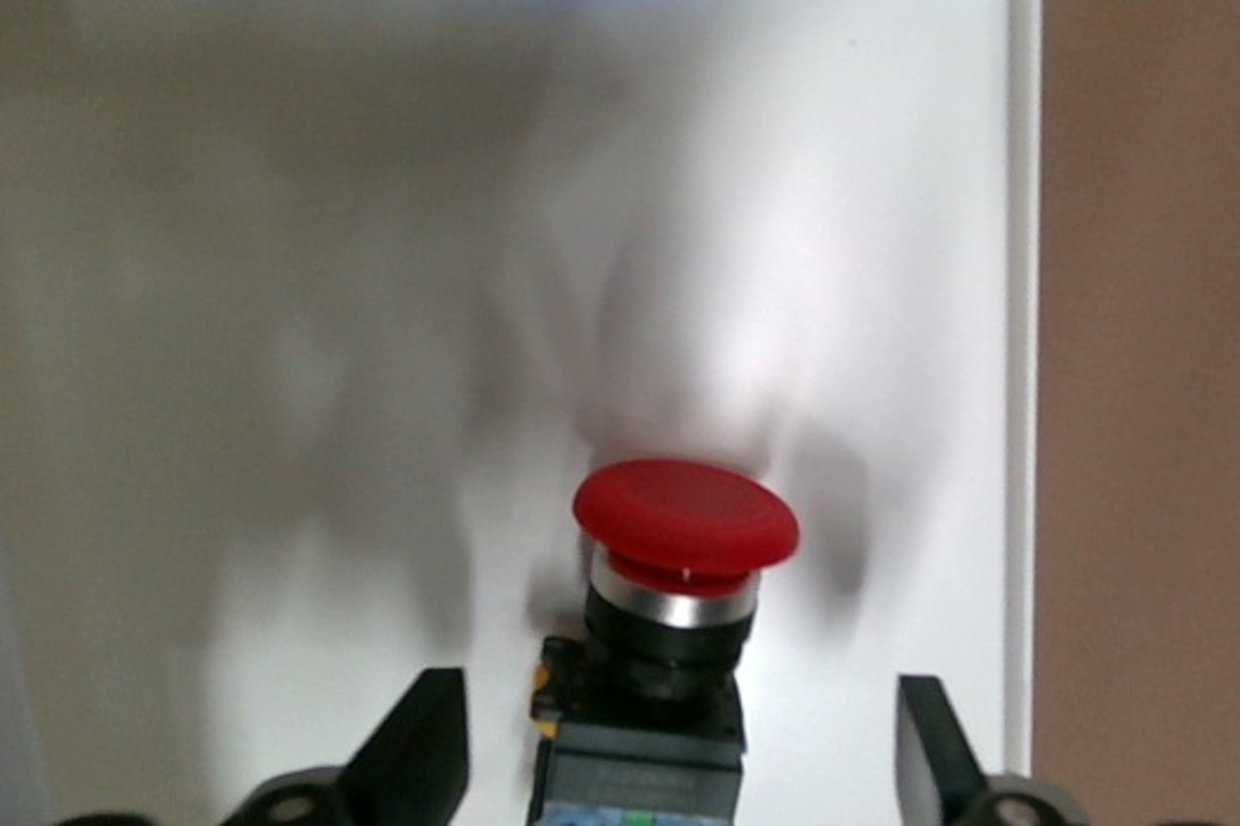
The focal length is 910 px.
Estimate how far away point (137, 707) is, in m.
0.17
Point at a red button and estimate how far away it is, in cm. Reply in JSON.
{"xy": [685, 518], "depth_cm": 15.0}
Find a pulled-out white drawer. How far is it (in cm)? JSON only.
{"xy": [340, 163], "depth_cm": 16.1}
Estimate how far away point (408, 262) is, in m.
0.16
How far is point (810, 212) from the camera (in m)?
0.17
